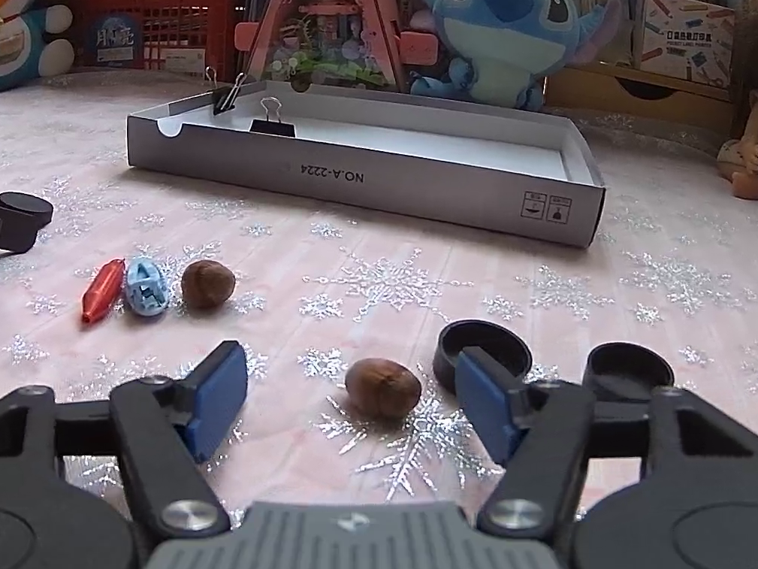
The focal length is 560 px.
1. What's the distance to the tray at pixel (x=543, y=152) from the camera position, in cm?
48.3 cm
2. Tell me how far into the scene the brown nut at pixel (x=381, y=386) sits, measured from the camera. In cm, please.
16.4 cm
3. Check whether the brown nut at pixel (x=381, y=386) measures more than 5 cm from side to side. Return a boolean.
False
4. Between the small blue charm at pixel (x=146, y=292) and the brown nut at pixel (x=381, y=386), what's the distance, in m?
0.098 m
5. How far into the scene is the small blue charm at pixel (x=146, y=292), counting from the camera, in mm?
202 mm
